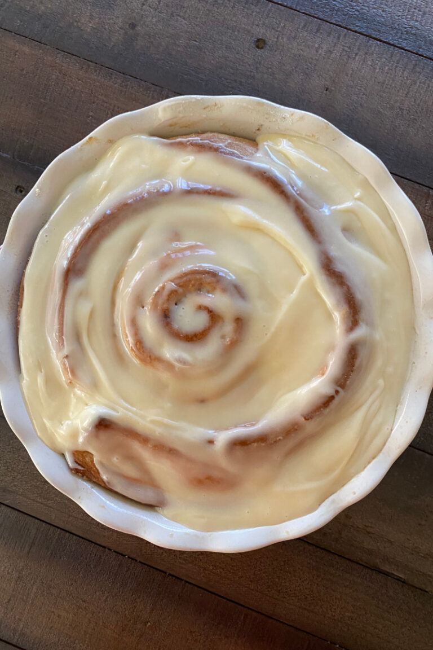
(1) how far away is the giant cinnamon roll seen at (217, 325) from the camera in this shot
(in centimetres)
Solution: 38 cm
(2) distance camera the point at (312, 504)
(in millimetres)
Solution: 401 mm
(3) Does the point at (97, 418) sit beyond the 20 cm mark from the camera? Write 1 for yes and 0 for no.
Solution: 1
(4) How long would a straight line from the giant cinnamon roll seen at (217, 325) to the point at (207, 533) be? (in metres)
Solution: 0.12 m
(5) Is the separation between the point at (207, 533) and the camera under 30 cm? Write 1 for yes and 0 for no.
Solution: 0
